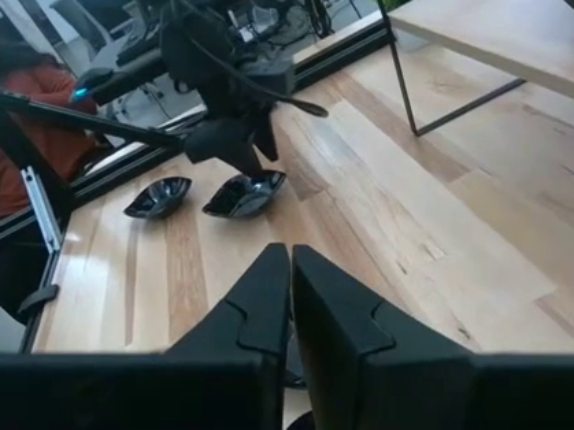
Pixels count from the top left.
Counting pixel columns from the left edge, does the glossy black plate at pixel 159,197 come before the middle column?
yes
Want the glossy black plate at pixel 159,197 farther from the image centre? Push it from which side, left or right?
right
